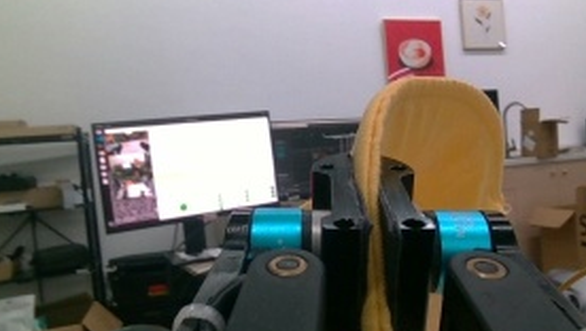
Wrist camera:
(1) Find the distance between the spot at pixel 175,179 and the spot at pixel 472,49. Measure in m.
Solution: 2.78
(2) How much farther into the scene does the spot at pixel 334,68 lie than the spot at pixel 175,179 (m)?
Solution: 1.65
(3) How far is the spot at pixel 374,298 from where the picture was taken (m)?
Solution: 0.09
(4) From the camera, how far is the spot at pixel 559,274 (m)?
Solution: 2.25
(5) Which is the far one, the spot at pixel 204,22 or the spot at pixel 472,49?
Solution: spot at pixel 472,49
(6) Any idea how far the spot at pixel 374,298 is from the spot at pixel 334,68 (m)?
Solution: 3.26
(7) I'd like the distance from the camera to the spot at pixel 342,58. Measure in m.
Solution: 3.27
